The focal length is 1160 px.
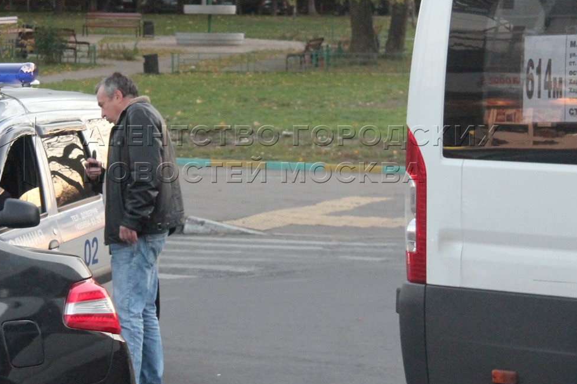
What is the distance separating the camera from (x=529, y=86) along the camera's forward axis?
16.9 feet

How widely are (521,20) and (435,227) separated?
3.21ft

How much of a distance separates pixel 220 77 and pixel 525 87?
28.7 m

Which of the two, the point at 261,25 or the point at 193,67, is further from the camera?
the point at 261,25

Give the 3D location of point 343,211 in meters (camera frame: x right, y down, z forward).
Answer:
(0.73, 0.26, 15.62)

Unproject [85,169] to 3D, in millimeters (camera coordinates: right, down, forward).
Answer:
(-1313, -142, 7480)

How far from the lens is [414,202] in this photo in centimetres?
537

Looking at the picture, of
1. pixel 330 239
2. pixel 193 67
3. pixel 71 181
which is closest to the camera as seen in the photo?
pixel 71 181

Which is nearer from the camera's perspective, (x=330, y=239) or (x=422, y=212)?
(x=422, y=212)

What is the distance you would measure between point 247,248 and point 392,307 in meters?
3.63

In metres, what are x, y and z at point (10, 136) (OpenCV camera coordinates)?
(-1.71, -0.34, 7.07)

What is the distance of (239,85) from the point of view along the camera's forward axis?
31.2m

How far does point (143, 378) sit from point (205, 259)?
5430mm

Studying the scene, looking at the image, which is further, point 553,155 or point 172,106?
point 172,106

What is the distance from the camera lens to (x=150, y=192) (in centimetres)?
660

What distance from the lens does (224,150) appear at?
66.8ft

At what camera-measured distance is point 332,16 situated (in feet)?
253

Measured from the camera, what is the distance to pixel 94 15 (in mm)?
54997

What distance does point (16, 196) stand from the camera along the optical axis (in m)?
7.19

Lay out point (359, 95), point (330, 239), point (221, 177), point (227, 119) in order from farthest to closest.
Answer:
point (359, 95) > point (227, 119) > point (221, 177) > point (330, 239)

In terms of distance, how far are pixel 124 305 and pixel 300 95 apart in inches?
876

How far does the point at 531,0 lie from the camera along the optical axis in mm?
5138

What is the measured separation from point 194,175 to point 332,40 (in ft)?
101
